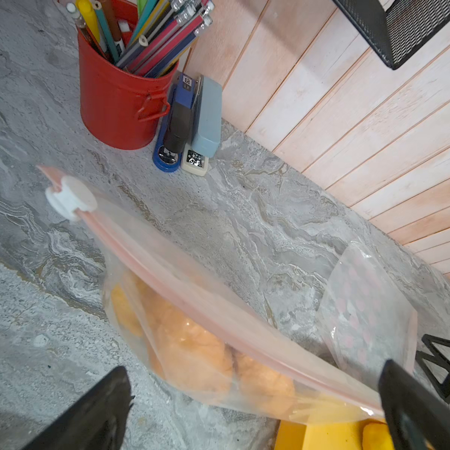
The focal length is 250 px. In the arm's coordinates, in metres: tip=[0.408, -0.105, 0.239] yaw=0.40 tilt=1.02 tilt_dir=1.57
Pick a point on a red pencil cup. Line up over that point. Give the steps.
Red pencil cup: at (119, 102)
Spot straight below the gripper: (145, 363)
Gap right in the image ≈ -0.078 m
Gap up in the image ≈ 0.232 m
Image right, in the arm's axes = (cos(yaw), sin(yaw)) = (cos(0.40), sin(0.40)) = (0.921, 0.389)
Image up, in the arm's axes = (-sin(yaw), cos(yaw)) = (-0.389, 0.921)
Move = gap right * image right + gap up * image up = -0.078 * (0.921, 0.389) + 0.232 * (-0.389, 0.921) = (-0.162, 0.183) m
Target = tip + move = (0.408, -0.105) + (-0.162, 0.183) = (0.246, 0.078) m
Length of the move = sqrt((-0.162)^2 + 0.183^2) = 0.244 m
Lined up before moving (within 0.02 m)? 0.244 >= 0.02, so no
